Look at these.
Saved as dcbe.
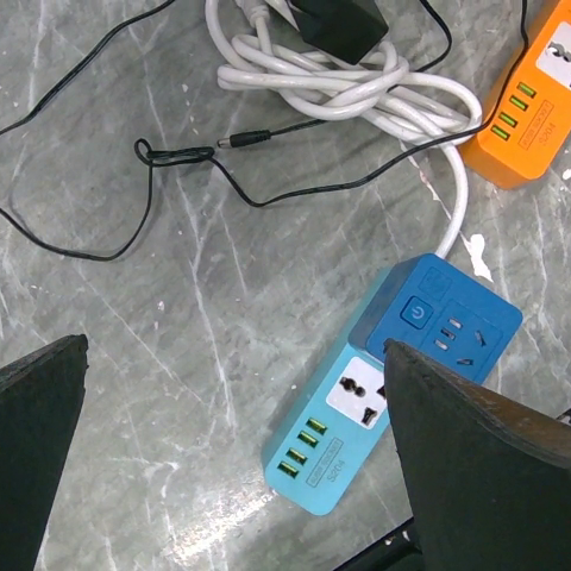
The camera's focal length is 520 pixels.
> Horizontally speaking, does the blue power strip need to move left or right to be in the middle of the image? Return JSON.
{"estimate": "left"}
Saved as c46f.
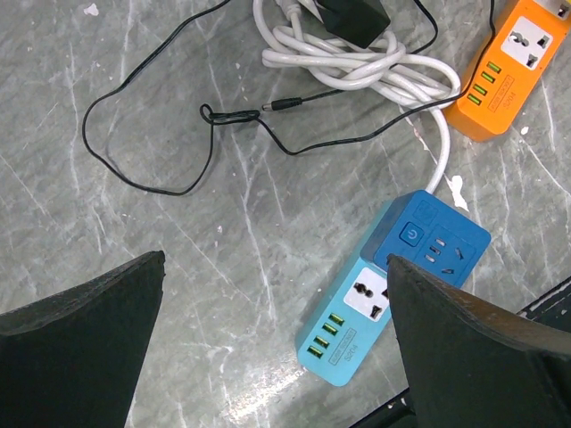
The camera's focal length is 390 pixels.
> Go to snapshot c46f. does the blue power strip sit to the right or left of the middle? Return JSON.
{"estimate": "right"}
